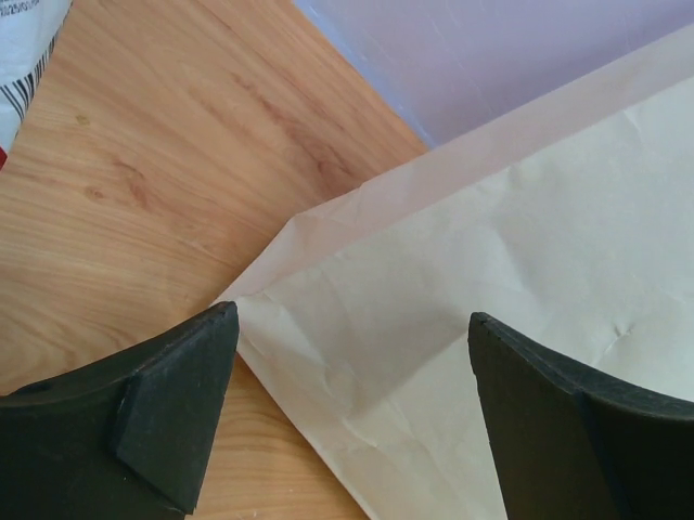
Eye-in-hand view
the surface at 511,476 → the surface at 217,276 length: 17 cm
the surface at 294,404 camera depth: 20 cm
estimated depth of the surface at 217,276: 22 cm
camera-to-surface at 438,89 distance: 48 cm
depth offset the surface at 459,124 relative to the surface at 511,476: 43 cm
